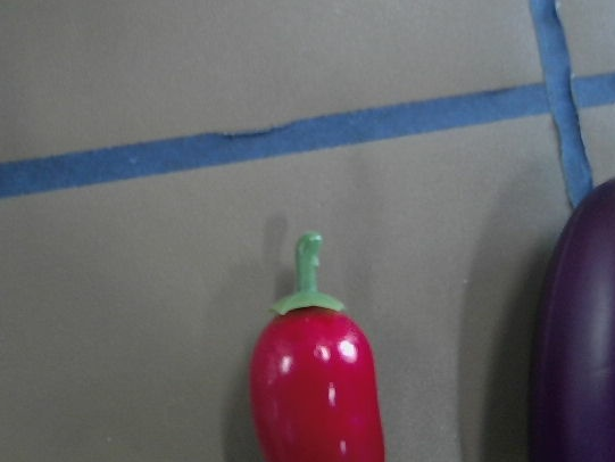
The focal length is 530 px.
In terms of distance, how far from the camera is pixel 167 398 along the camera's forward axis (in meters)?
0.150

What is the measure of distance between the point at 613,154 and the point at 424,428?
0.105m

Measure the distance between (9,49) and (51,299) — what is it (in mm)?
73

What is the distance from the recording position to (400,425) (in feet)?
0.520

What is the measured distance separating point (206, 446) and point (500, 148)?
0.126 meters

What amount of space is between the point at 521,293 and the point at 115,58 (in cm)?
14.1

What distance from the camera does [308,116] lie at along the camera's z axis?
0.159 metres

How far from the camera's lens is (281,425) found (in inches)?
5.17

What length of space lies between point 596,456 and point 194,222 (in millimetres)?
120

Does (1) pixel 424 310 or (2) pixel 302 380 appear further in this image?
(1) pixel 424 310

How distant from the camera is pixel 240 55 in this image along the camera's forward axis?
0.157 metres

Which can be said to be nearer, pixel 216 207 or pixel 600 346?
pixel 600 346

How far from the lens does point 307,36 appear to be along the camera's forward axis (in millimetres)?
160

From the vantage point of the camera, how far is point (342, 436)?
5.09 inches

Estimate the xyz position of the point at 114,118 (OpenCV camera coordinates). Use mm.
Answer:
(-56, -32, 151)

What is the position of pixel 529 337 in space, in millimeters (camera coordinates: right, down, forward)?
(68, 32, 164)

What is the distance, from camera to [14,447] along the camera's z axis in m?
0.144

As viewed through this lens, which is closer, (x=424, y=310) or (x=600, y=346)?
(x=600, y=346)

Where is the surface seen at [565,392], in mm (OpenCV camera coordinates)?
(65, 41, 136)

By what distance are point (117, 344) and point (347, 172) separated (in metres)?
0.083

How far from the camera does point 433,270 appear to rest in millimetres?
162
